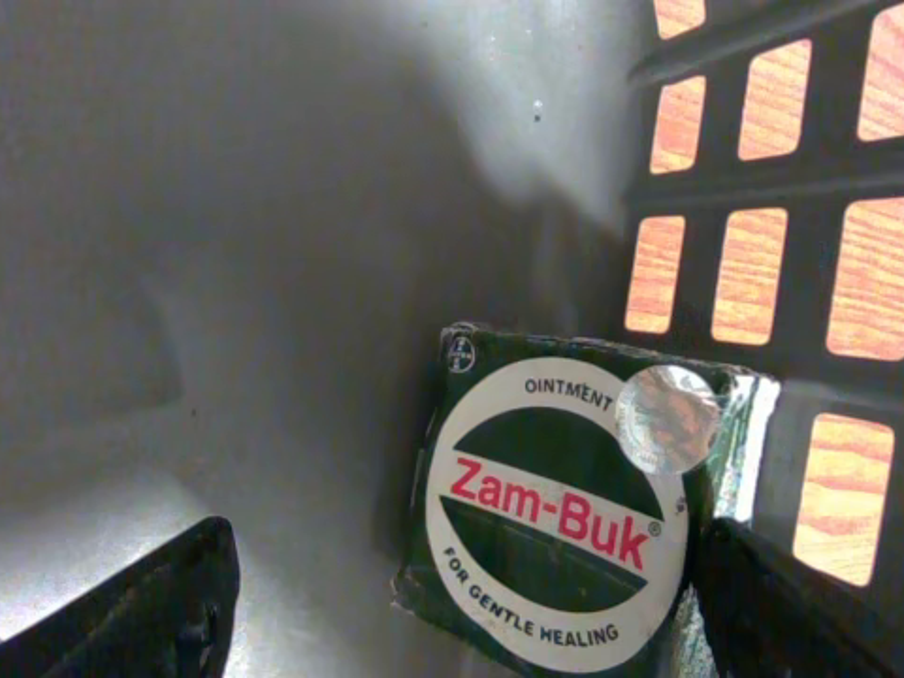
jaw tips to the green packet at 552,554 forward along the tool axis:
0.011 meters
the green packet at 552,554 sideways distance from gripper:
right by 0.017 meters
